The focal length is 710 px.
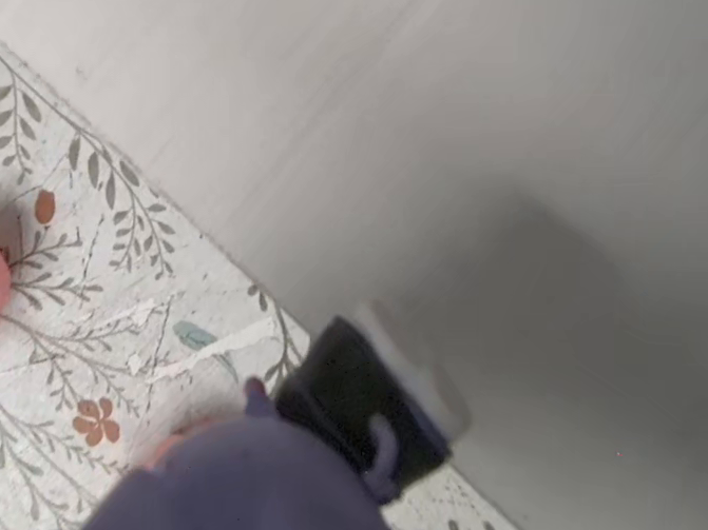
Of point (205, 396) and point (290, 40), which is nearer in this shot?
point (290, 40)

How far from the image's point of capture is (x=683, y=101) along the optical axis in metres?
0.17

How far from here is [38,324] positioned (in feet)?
0.67

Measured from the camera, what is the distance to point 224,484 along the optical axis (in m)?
0.08

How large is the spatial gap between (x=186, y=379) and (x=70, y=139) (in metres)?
0.08

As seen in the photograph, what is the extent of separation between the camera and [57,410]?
0.21 meters

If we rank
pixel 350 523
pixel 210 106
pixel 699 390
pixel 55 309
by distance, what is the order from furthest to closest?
pixel 55 309
pixel 699 390
pixel 210 106
pixel 350 523

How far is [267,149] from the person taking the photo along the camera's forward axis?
0.15 m

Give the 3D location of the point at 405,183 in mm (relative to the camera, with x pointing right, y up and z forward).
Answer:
(10, 17, 155)

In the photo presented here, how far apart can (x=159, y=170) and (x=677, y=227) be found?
0.372ft

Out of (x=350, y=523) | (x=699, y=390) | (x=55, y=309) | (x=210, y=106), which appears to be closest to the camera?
(x=350, y=523)

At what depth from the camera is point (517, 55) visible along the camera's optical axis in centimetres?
15.7

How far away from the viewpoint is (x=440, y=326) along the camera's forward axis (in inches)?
6.31

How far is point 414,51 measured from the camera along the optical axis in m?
0.15

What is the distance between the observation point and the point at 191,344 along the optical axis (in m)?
0.21

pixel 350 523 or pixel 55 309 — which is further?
pixel 55 309

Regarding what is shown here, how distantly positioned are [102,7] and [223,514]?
0.10m

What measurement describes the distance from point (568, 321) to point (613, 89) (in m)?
0.05

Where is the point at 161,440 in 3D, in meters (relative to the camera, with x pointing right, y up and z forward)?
(-0.060, -0.049, 0.216)

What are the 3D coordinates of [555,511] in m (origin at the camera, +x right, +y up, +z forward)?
(0.041, -0.049, 0.171)

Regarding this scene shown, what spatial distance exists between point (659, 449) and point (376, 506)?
0.10 m

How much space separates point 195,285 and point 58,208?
0.05m
